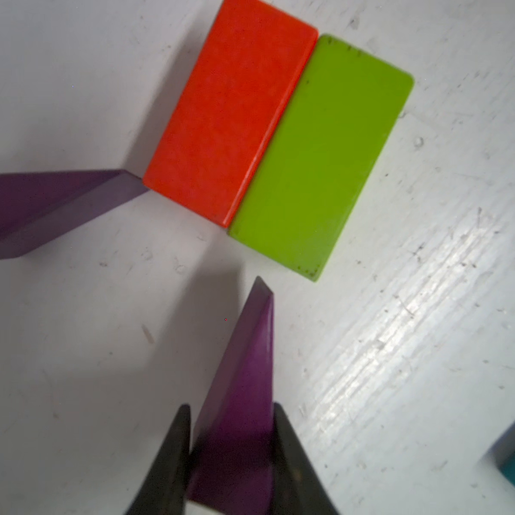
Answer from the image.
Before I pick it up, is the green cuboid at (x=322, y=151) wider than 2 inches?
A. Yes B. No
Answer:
B
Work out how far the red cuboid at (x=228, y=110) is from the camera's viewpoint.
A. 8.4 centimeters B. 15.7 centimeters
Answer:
A
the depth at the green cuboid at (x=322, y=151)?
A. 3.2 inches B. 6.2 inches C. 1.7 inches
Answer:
A
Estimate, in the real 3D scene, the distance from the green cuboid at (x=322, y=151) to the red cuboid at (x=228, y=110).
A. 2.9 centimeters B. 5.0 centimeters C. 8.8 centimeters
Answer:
A
